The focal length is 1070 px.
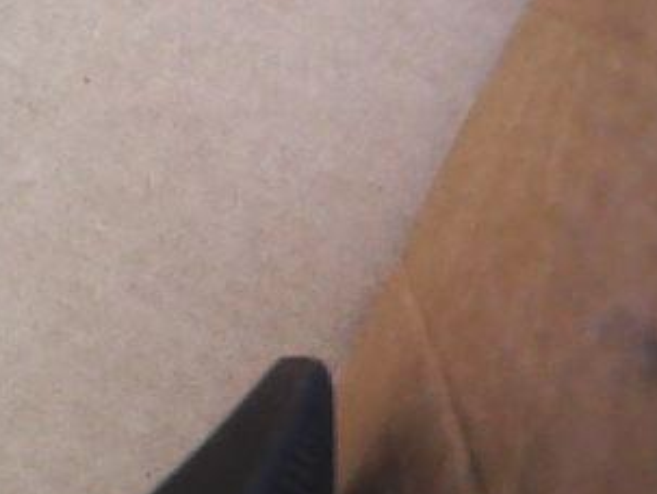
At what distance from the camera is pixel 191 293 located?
0.565ft

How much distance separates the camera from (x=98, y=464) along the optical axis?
0.594 ft

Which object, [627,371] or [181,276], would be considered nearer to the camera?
[627,371]

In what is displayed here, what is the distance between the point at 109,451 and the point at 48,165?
0.046 meters

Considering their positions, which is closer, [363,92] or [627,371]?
[627,371]

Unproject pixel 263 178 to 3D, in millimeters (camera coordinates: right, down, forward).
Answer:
(-10, -11, 166)

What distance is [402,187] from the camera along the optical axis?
160 mm

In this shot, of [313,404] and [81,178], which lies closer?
[313,404]

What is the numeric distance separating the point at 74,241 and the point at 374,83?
0.181 feet

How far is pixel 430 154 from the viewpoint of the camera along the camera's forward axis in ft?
0.517

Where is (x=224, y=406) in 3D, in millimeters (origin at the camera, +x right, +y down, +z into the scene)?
(-16, 24, 173)

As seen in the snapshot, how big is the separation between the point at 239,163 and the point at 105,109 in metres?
0.024

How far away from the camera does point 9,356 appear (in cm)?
18.4

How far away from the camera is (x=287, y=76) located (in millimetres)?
163

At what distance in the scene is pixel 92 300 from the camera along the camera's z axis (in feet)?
0.583

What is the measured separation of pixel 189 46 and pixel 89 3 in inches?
0.71

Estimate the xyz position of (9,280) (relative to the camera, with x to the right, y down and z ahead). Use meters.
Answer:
(-0.050, 0.005, 0.182)

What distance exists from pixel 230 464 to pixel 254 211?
0.075m

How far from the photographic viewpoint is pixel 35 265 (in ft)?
0.592

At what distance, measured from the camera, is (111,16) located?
0.562ft

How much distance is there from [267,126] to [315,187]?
12 mm
